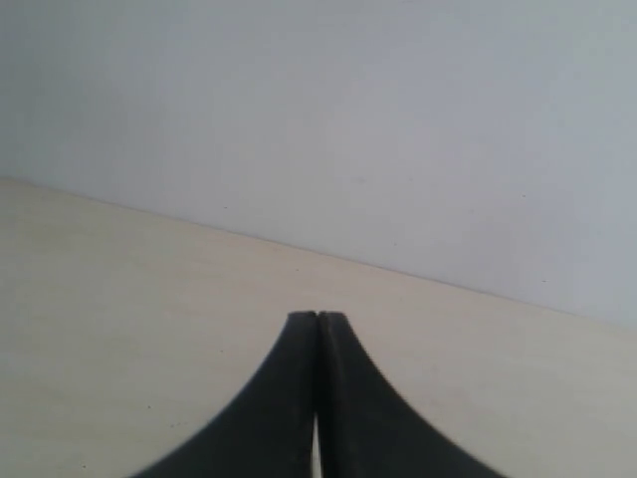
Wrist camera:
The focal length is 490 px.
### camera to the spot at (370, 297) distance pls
Around 647 millimeters.

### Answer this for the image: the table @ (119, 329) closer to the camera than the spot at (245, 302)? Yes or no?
Yes.

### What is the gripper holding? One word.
Nothing

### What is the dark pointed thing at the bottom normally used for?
It looks like a gripper, which is normally used for grasping and moving objects.

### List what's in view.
Dark gripper fingers, pale wooden-looking surface, plain greyish wall

